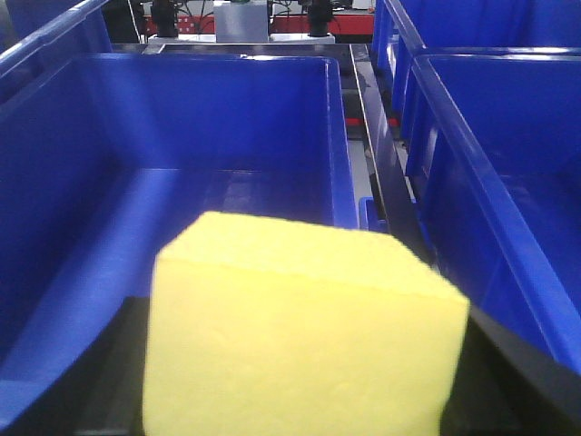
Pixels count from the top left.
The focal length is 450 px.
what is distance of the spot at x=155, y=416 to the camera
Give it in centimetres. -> Around 7.7cm
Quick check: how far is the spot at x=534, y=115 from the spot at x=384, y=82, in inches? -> Around 13.2in
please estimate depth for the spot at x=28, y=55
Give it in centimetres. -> Around 54.3cm
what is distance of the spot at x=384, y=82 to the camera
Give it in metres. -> Around 0.893m
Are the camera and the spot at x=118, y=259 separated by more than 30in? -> Nope
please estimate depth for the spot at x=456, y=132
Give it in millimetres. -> Around 429mm
